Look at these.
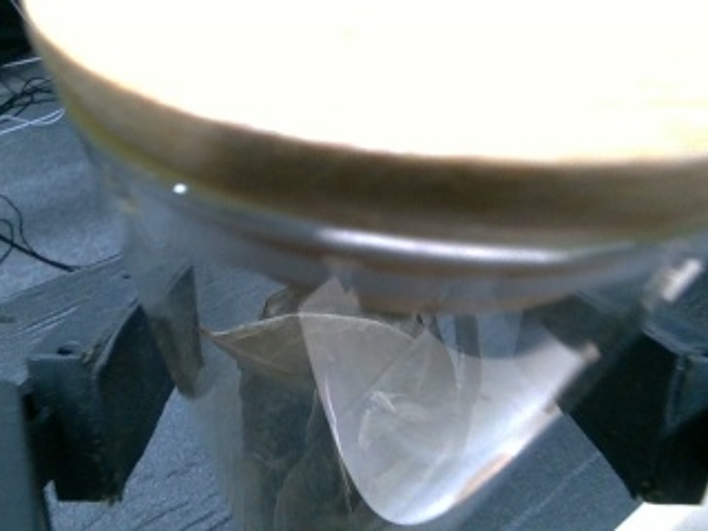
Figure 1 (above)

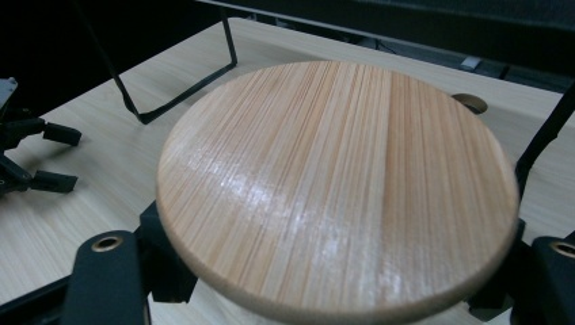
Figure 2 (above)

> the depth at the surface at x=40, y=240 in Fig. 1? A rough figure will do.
4 feet
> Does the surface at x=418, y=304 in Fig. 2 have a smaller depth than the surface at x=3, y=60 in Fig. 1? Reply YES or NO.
YES
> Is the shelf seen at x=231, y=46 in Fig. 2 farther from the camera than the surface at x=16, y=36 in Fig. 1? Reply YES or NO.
NO
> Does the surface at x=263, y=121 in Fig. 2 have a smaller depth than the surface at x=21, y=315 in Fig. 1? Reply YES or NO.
YES
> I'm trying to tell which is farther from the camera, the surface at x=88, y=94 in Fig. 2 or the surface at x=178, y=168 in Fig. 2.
The surface at x=88, y=94 in Fig. 2
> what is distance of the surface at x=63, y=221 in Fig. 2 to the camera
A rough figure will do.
1 foot
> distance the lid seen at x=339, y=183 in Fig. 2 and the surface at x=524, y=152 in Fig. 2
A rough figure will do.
1 foot
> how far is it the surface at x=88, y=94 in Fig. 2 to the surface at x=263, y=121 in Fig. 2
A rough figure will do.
2 feet
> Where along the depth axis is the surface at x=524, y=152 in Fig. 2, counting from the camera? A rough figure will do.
1 foot
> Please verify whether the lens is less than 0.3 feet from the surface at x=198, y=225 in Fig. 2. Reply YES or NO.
YES
